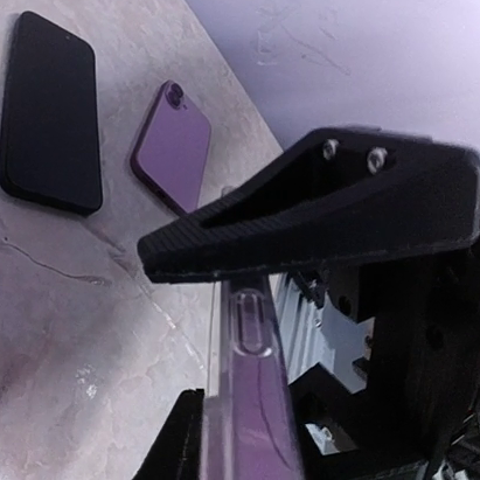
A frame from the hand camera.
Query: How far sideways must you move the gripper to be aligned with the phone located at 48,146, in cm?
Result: left: 10.7 cm
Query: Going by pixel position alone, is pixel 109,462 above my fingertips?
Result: no
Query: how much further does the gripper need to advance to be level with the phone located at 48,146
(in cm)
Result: 15.7 cm
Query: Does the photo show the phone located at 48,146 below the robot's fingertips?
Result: no
